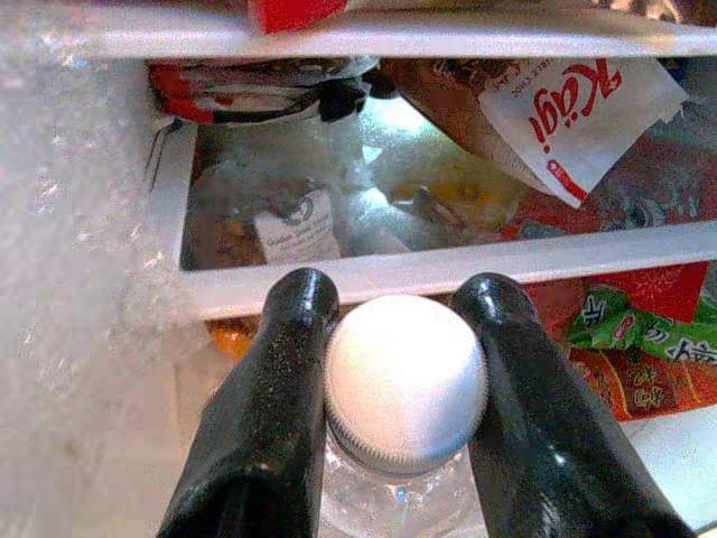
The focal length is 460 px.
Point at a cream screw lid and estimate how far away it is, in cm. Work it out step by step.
Pixel: (407, 374)
Opposite edges: (406, 296), (406, 474)
Size in the image = 474 - 296 = 178 px
True size ≈ 3.1 cm
Depth = focal length · true size / size in the image = 460 · 3.1 / 178 = 8.0 cm
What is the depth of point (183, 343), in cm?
29.1
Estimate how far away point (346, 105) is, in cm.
43.5
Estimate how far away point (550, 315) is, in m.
0.433
